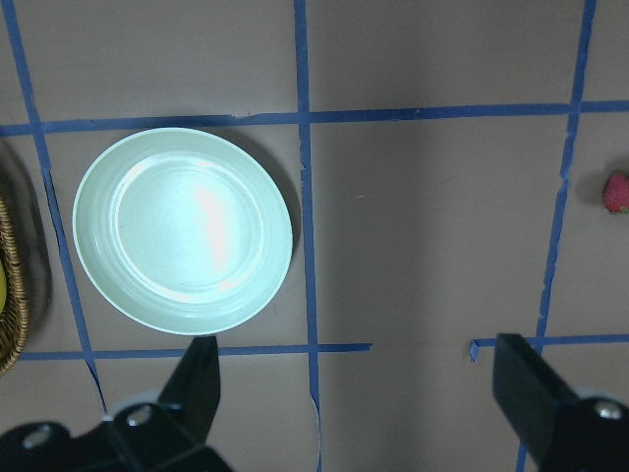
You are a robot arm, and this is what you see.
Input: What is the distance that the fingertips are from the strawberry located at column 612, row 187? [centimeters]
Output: 36.4 centimeters
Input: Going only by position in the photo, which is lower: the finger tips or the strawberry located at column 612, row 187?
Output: the finger tips
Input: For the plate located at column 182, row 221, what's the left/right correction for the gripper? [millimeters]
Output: left: 148 millimeters
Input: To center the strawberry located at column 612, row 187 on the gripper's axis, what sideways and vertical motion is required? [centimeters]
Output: right: 24.4 centimeters, then up: 2.8 centimeters
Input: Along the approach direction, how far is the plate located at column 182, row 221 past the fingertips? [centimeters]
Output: 27.1 centimeters
